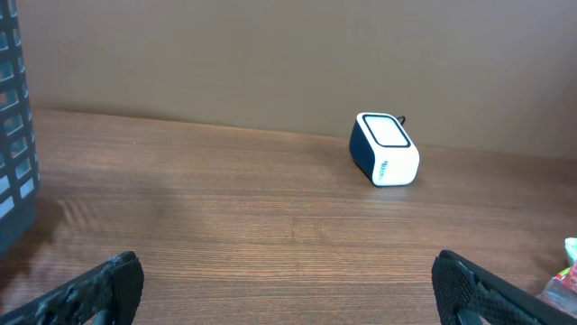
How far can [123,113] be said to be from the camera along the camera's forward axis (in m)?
0.588

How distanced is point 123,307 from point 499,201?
1.981 feet

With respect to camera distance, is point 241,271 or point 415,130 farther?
point 415,130

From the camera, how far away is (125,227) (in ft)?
1.081

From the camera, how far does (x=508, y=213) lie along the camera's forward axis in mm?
487

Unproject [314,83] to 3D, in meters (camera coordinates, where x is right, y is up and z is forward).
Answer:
(0.048, 0.162, 0.595)

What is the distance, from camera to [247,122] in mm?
624

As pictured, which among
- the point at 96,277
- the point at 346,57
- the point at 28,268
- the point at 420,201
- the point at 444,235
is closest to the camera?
the point at 96,277

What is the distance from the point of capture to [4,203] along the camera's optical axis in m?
0.262

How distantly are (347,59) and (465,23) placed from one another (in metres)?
0.237

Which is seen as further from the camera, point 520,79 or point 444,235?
point 520,79

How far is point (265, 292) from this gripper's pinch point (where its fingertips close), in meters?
0.213

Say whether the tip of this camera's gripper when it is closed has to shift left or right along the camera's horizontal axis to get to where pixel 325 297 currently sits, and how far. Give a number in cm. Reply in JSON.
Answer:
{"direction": "right", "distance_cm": 3.7}

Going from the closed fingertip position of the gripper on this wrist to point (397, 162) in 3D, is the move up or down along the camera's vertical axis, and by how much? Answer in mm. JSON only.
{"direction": "up", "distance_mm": 36}

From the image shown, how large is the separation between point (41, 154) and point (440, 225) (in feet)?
1.949

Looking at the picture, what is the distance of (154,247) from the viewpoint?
311 mm

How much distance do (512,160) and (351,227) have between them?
0.558 m

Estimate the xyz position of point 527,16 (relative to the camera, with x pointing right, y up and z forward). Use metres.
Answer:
(0.465, 0.287, 0.567)

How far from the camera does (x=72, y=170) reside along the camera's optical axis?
40.3cm

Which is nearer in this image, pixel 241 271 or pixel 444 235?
pixel 241 271

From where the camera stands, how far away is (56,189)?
0.364 m

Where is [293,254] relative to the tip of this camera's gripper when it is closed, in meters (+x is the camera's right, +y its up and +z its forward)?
(0.004, -0.070, 0.240)

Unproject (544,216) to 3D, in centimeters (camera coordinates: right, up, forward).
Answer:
(43.8, -9.1, 49.7)

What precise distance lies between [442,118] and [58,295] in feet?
2.417

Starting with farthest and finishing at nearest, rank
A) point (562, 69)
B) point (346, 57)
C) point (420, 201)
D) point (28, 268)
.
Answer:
1. point (562, 69)
2. point (346, 57)
3. point (420, 201)
4. point (28, 268)

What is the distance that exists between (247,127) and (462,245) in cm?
43.8

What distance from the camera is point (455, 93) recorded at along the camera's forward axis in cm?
63.8
